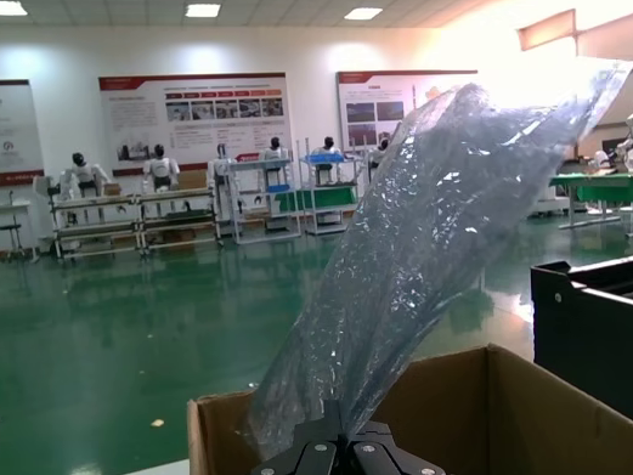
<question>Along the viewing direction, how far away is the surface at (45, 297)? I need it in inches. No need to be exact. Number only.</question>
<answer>169</answer>
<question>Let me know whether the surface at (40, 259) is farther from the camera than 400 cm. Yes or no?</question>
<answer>yes</answer>
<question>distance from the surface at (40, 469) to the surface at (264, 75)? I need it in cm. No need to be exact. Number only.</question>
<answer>661</answer>
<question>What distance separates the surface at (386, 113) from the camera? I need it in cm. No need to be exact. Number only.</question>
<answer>773</answer>
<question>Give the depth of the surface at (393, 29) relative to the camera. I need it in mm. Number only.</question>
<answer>7884</answer>
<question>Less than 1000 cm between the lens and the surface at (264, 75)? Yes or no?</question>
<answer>yes</answer>
